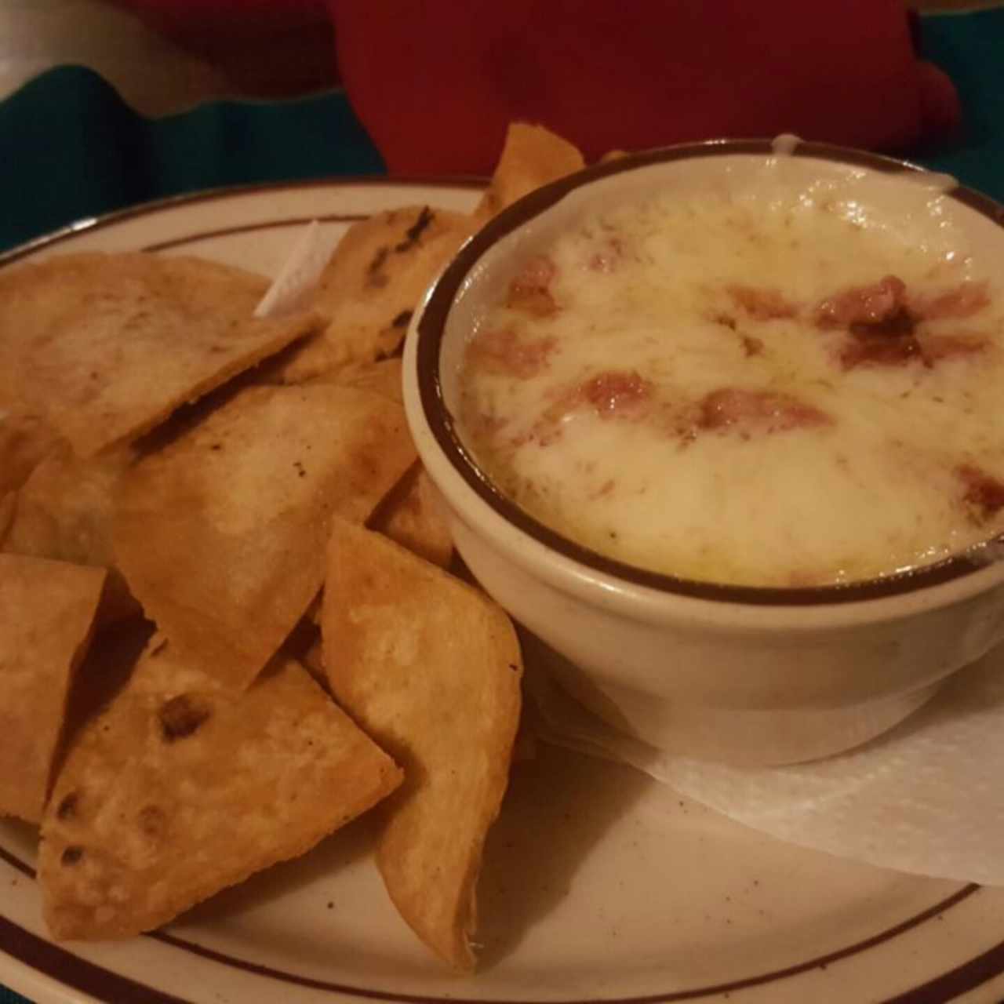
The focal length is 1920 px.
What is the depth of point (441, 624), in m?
0.297
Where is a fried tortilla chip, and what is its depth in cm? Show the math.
Location: (427, 720)
Edges: (391, 542), (469, 967)
Apparent size = √((469 - 391)² + (967 - 542)²) = 432 px
Physical size ≈ 6.6 cm
Distance from the camera = focal length × physical size / apparent size = 1920 × 6.6 / 432 = 29.3 cm
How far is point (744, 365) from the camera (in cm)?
29.7
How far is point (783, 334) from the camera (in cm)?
30.4
